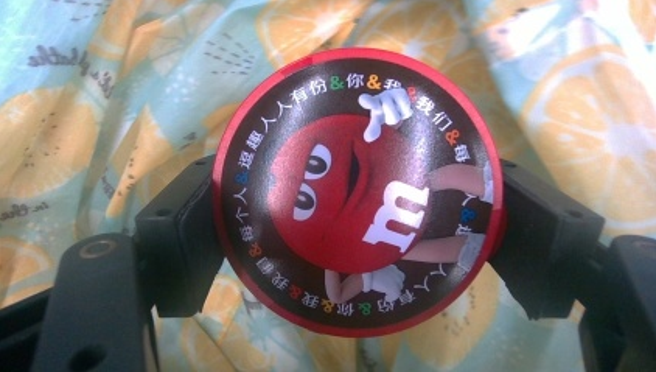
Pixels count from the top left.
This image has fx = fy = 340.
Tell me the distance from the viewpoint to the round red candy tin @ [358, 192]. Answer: 8.0 centimeters
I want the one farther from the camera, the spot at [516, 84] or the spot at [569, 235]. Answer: the spot at [516, 84]
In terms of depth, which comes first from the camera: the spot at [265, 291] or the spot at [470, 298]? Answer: the spot at [265, 291]
